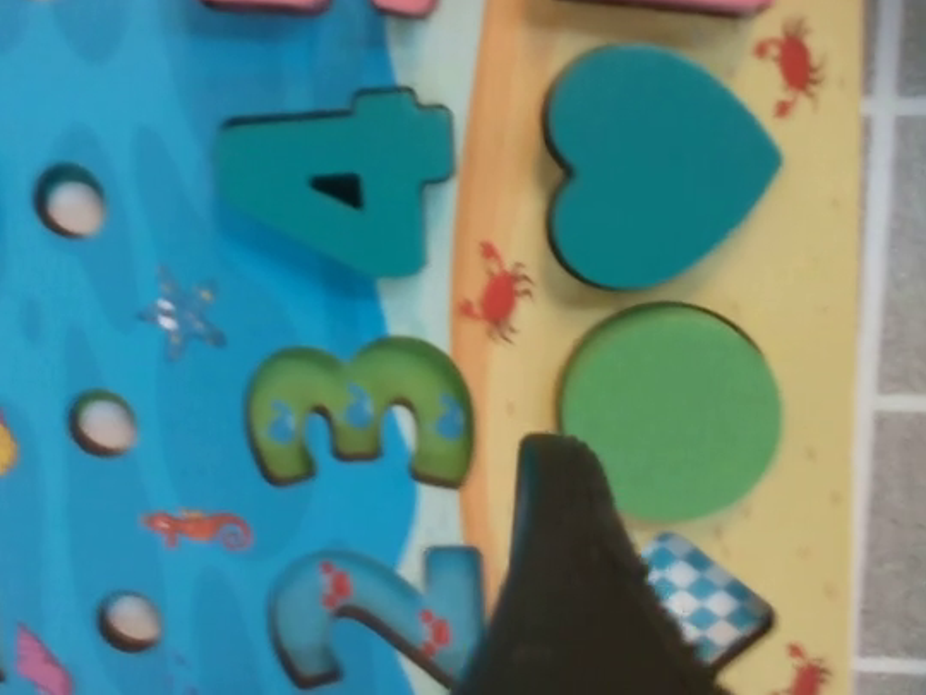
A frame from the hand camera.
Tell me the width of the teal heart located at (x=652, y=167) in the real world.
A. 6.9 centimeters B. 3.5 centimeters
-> B.
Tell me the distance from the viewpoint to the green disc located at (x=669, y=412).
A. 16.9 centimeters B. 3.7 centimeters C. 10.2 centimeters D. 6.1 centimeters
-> A.
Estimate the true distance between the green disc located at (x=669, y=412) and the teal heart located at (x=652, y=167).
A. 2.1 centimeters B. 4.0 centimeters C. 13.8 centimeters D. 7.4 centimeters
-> B.
